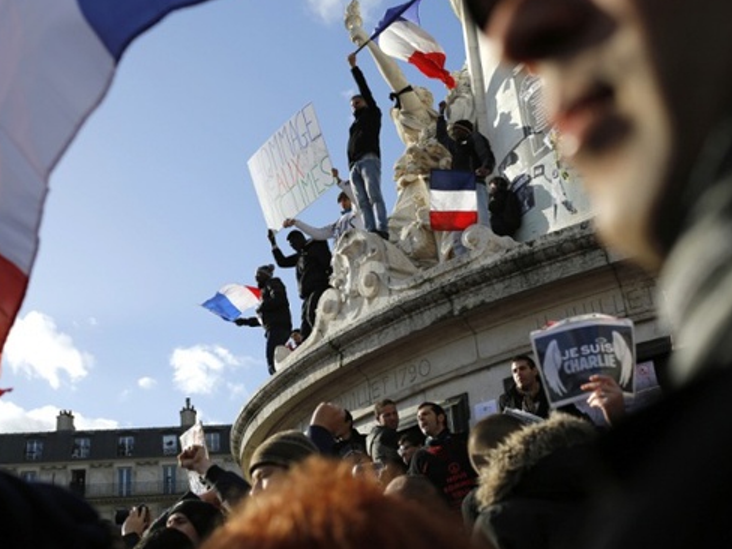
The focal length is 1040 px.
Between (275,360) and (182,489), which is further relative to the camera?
(182,489)

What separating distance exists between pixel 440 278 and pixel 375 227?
10.4ft

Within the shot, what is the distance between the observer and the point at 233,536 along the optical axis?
1.68 metres

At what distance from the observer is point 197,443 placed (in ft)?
23.3

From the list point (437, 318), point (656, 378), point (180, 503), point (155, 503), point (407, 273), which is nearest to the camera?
point (180, 503)

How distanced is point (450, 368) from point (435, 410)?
3.38 m

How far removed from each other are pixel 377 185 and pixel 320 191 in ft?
6.22

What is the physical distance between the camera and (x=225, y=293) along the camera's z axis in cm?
1998

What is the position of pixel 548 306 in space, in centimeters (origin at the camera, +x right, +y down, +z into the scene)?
(173, 31, 984)

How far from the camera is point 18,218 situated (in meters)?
3.96

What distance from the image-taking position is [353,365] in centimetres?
1142

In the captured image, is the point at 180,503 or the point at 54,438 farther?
the point at 54,438

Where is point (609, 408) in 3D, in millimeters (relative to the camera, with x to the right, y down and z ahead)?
(1052, 579, 4469)

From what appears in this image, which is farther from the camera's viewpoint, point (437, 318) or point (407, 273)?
point (407, 273)

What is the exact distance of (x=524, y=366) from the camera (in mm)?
6818

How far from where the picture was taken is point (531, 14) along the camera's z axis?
1.03 meters

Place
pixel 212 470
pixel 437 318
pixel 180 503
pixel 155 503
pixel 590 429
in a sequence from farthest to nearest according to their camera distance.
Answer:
pixel 155 503
pixel 437 318
pixel 212 470
pixel 180 503
pixel 590 429

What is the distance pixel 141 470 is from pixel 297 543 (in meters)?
70.4

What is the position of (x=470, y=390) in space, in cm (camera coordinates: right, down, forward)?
(102, 113, 1012)

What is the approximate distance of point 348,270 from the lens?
40.2 ft

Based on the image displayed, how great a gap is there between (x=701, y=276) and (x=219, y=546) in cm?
113

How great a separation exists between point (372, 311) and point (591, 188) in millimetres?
10098

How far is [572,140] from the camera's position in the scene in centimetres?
103
